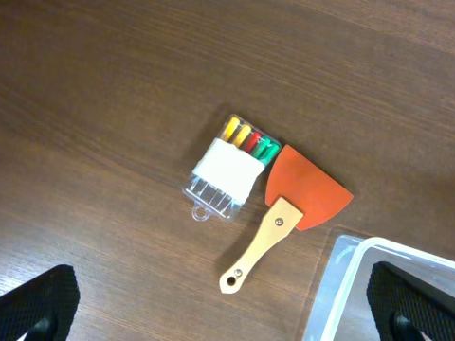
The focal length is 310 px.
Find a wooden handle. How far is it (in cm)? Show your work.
Pixel: (282, 217)
Endpoints: (223, 292), (291, 205)
Span in the image = √((291 - 223)² + (292 - 205)²) = 110 px
True span ≈ 12.8 cm
Distance = focal length × true span / span in the image = 310 × 12.8 / 110 = 36.1 cm
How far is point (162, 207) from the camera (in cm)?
38.1
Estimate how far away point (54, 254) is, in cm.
38.6
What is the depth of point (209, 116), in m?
0.385
